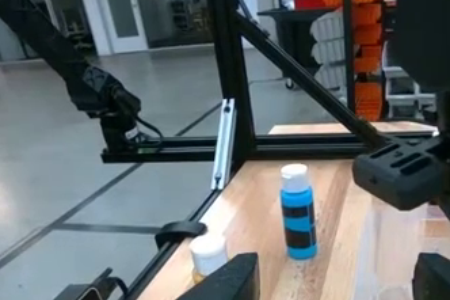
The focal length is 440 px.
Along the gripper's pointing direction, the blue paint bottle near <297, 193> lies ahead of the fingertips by 33 centimetres.
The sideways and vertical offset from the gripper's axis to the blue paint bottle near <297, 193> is 1 centimetre to the left and 10 centimetres down.
